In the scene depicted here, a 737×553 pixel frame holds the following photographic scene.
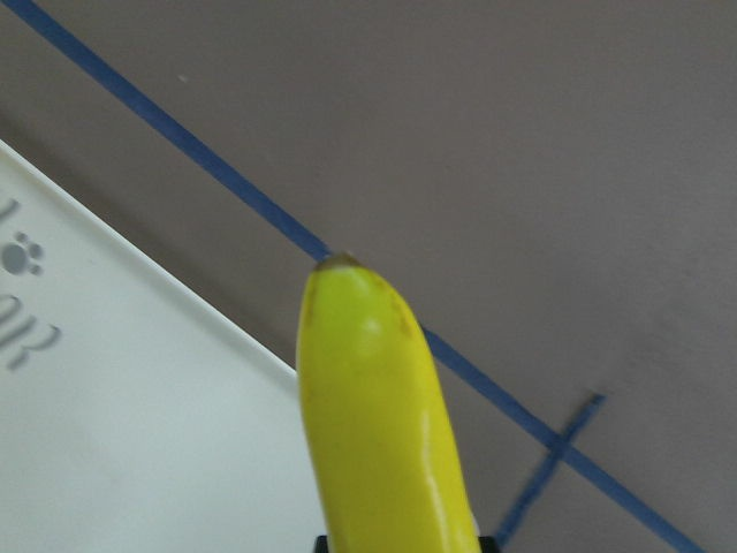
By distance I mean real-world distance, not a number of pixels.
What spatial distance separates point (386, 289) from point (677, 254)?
22.8 cm

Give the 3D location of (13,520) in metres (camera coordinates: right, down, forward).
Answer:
(-0.170, 0.115, 0.254)

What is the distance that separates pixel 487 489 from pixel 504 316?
0.096m

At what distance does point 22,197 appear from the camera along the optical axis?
0.257 meters

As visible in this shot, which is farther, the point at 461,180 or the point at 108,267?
the point at 461,180

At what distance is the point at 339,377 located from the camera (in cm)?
15.7

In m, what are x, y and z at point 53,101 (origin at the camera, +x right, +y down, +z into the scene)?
(-0.154, -0.087, 0.261)

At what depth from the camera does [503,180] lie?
0.979ft

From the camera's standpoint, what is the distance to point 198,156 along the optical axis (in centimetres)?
27.2

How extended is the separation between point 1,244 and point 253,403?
0.143 meters

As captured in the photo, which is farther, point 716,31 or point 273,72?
point 716,31

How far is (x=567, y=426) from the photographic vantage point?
303 millimetres

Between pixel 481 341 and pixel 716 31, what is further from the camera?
pixel 716 31

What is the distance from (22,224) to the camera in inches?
10.10

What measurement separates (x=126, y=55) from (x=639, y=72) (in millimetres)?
283

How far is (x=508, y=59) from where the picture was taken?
299mm

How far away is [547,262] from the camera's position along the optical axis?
302 millimetres

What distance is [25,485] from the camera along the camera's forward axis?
0.255 metres

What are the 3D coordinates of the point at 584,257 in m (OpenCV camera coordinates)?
(0.123, -0.013, 0.306)

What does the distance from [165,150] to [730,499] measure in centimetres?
37.9
